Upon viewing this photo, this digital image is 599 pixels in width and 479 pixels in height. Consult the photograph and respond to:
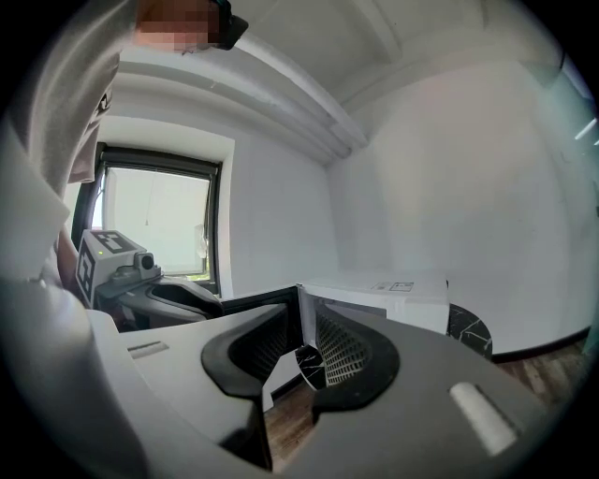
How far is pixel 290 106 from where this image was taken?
2.444ft

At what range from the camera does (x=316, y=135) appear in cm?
104.5

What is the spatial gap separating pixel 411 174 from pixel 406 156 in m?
0.167

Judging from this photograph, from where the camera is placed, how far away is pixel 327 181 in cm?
148.6

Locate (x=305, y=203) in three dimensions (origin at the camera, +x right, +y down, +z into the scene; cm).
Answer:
(3.6, -26.1, 115.6)

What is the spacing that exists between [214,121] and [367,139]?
1.311 metres

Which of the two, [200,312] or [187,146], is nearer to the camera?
[200,312]

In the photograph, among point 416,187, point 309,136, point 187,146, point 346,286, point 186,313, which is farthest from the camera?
point 309,136

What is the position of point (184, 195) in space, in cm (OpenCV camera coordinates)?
(-89.0, -30.3, 87.8)

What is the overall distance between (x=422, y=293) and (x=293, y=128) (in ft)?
4.116

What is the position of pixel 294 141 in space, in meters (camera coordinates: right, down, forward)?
(-0.061, -0.822, 1.115)

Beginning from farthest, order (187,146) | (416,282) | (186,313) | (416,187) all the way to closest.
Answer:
(416,187)
(187,146)
(416,282)
(186,313)

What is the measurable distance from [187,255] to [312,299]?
1.057m

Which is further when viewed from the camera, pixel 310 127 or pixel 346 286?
pixel 310 127

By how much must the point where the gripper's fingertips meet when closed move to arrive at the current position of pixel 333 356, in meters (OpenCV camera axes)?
(0.029, 0.031, -0.029)

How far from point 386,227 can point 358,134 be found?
845 mm

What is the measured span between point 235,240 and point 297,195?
0.611 m

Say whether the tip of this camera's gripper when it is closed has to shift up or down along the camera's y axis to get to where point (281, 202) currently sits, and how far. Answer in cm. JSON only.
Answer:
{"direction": "up", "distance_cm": 27.8}

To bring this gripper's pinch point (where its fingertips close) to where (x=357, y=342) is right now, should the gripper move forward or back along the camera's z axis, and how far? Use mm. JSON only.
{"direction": "back", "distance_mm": 47}

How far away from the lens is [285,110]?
0.773 metres

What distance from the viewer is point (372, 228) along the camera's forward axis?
1153 millimetres

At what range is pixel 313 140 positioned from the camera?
1121 mm

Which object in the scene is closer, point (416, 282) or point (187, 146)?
point (416, 282)

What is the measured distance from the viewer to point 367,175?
1.181 m

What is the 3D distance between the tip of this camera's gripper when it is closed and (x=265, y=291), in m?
0.341

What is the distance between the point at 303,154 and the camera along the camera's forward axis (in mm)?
1270

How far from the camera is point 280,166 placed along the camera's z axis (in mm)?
1016
